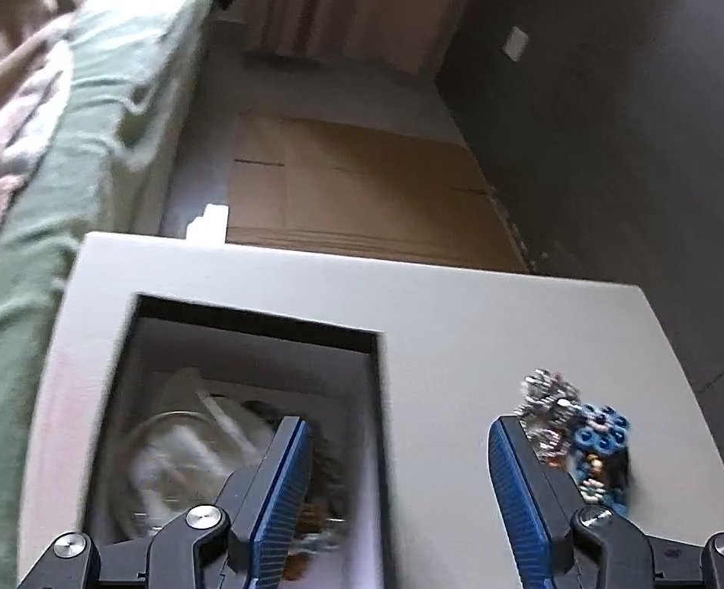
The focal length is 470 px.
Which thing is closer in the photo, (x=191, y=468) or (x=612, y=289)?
(x=191, y=468)

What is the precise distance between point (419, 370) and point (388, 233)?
0.78 meters

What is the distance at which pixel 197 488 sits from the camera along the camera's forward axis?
155 mm

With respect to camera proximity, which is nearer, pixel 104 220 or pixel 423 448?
pixel 423 448

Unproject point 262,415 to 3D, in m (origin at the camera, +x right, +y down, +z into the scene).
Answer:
(-0.041, 0.049, 0.186)

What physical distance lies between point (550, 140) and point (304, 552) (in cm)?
106.3

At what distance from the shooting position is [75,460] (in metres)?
0.17

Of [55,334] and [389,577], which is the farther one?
[55,334]

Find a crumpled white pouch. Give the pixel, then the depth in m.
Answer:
[195, 439], 0.165 m

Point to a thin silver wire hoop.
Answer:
(157, 447)

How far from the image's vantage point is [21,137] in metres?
0.28

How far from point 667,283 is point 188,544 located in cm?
82.0

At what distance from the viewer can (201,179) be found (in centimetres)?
97.0

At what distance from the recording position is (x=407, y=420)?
237 mm

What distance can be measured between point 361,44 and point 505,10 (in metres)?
0.49

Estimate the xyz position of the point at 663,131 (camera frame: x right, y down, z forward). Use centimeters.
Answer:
(53.6, -30.1, 68.3)

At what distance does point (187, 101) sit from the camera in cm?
88.4

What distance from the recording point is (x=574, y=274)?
0.91 m

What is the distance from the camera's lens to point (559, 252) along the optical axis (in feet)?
3.15
